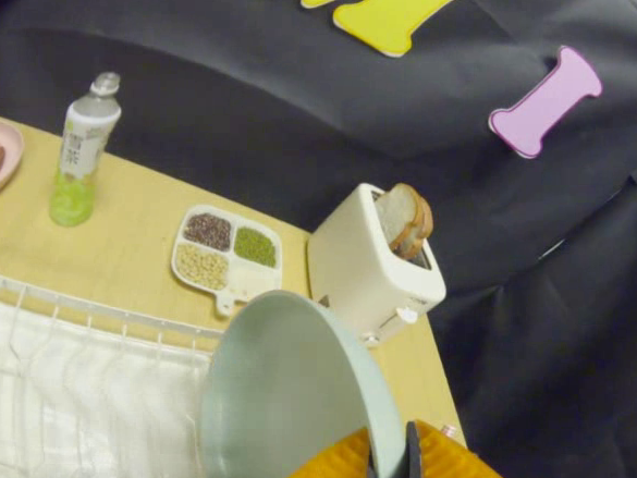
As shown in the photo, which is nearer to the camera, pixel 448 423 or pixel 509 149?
pixel 448 423

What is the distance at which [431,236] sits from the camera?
2.509 ft

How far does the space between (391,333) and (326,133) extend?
1.268ft

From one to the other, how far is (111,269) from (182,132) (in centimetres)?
29.1

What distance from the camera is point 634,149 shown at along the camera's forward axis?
0.58 metres

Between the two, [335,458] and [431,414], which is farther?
[431,414]

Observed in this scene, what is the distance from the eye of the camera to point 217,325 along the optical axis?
1.323 ft

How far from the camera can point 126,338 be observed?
315 millimetres

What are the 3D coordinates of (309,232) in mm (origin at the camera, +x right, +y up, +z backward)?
(-18, 16, -721)

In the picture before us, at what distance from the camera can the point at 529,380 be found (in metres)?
0.70

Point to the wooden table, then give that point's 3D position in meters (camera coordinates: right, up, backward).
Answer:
(124, 237), at (-0.267, 0.013, -0.424)

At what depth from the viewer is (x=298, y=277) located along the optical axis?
54.5cm

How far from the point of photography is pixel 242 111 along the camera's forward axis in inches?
20.88

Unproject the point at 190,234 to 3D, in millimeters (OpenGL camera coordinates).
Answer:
(-185, 13, -480)

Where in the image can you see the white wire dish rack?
(38, 400)

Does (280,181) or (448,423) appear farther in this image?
(280,181)

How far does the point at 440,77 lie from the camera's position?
510 mm

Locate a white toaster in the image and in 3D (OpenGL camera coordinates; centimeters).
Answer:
[370,265], at (6.1, -3.5, -41.2)

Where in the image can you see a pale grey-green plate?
(283, 396)

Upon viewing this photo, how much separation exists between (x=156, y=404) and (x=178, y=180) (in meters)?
0.42

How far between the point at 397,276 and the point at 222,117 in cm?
40.3
